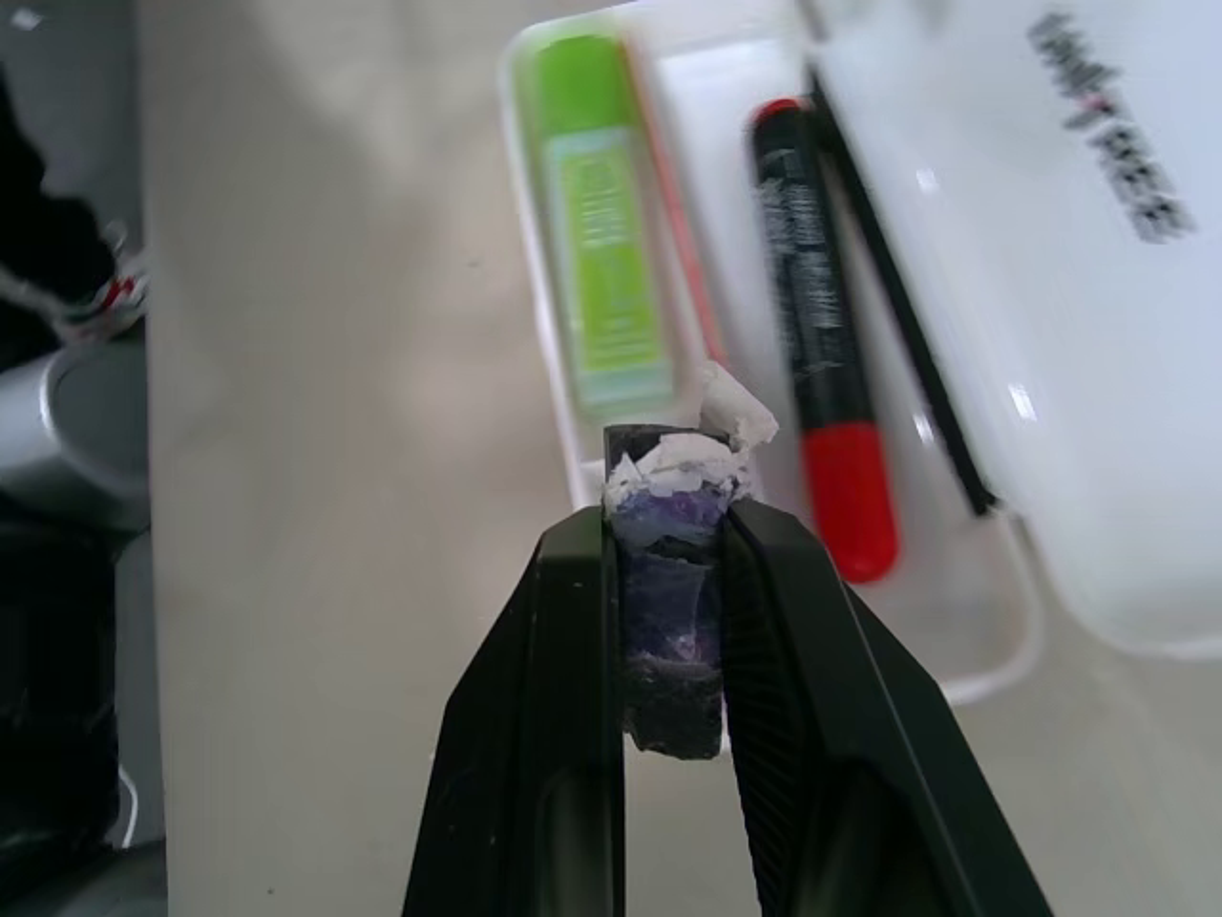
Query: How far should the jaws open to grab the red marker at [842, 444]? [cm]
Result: 1.6 cm
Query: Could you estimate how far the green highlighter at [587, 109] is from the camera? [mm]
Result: 206 mm
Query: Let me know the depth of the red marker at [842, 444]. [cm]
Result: 17.0 cm
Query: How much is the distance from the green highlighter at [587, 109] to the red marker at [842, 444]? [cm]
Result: 11.5 cm
